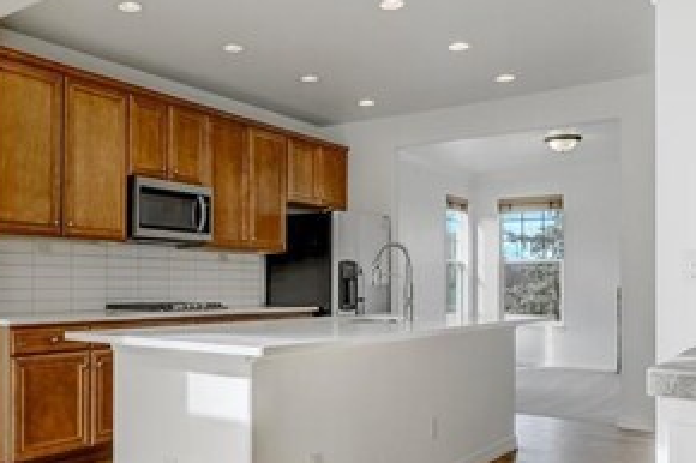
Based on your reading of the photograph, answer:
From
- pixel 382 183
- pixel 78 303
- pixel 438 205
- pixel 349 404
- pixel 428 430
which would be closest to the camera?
pixel 349 404

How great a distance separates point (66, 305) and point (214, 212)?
139 centimetres

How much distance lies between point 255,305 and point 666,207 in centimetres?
452

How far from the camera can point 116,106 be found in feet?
15.5

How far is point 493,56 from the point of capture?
17.3 feet

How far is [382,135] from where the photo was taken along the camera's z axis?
7.04 meters

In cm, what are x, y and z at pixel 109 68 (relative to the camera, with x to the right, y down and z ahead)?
(-174, -118, 517)

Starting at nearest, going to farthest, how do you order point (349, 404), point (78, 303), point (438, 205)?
point (349, 404) → point (78, 303) → point (438, 205)

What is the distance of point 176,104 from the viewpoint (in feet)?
17.1

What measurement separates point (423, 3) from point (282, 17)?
82 centimetres

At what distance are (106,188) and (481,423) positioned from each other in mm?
2777

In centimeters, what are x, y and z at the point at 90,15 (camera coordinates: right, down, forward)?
(-156, -129, 430)

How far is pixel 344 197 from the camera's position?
7.10 m

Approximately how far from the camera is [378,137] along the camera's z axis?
23.2 feet

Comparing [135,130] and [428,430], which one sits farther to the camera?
[135,130]

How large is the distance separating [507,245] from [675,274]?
800 centimetres

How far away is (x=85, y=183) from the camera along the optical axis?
447 cm

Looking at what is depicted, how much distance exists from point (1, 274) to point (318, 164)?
322 centimetres

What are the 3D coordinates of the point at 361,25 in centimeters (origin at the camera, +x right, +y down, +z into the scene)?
(5, -125, 460)

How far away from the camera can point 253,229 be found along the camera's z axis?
5967 mm

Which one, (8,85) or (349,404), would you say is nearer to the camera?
(349,404)

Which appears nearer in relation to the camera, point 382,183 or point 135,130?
point 135,130

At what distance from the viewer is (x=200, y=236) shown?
5.30 m
